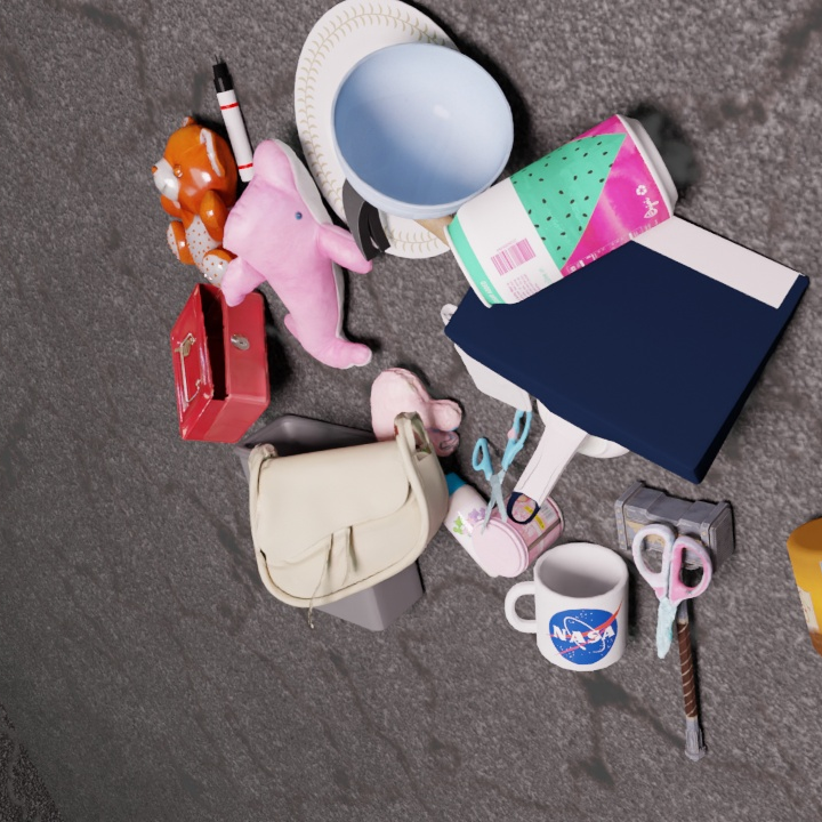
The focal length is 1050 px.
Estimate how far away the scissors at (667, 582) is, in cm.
96.0
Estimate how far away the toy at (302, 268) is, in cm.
108.6
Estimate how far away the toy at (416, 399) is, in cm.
111.6
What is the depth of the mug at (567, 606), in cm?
104.4
